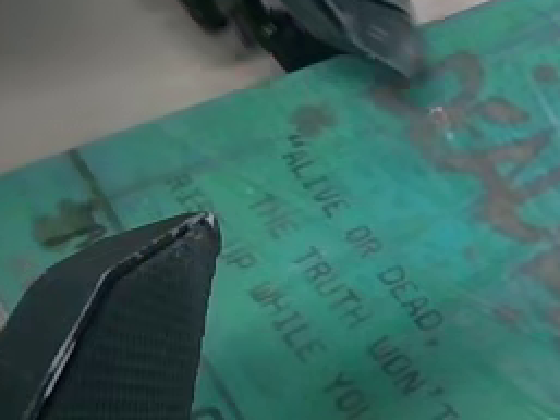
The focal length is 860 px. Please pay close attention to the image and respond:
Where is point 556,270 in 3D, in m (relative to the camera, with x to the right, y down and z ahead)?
(0.068, 0.015, 0.205)

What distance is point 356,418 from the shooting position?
18.1cm

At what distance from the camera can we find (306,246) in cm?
20.8

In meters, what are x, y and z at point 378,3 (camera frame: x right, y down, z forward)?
(0.028, -0.058, 0.238)

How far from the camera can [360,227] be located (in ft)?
0.696

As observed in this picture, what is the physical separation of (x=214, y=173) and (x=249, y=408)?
6.5cm

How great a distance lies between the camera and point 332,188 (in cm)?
22.0

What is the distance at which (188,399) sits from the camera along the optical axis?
0.094 metres

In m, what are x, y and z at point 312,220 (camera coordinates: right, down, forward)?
(0.009, 0.003, 0.214)

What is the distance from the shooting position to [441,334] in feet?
0.634

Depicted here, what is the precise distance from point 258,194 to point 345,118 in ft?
0.113

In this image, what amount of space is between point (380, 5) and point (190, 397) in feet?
0.549

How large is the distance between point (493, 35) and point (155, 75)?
4.16 inches

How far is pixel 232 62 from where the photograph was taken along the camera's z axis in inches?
11.07

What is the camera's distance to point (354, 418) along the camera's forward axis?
18.1 centimetres

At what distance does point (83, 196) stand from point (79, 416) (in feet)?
0.502

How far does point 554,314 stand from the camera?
197 mm
